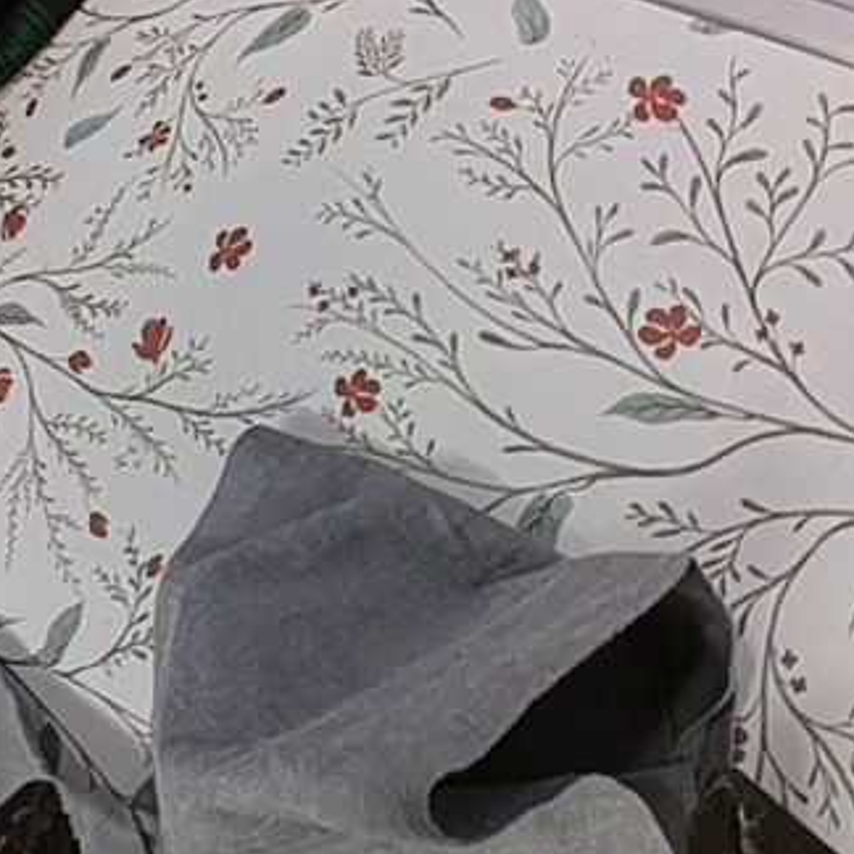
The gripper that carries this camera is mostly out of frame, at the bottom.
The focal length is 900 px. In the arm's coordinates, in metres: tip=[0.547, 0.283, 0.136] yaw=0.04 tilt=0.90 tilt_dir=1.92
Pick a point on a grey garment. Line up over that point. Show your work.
Grey garment: at (436, 728)
Spot straight below the gripper: (546, 776)
Gap right in the image ≈ -0.013 m
Gap up in the image ≈ 0.012 m
Image right, in the arm's axes = (cos(yaw), sin(yaw)) = (cos(0.04), sin(0.04)) = (0.999, 0.040)
Image up, in the arm's axes = (-sin(yaw), cos(yaw)) = (-0.040, 0.999)
Move = gap right × image right + gap up × image up = -0.013 × (0.999, 0.040) + 0.012 × (-0.040, 0.999) = (-0.013, 0.011) m
Goal = tip + move = (0.547, 0.283) + (-0.013, 0.011) = (0.534, 0.294) m
Distance to move = √((-0.013)² + 0.011²) = 0.017 m
Lined up before the move (within 0.02 m)? 0.017 < 0.02, so yes
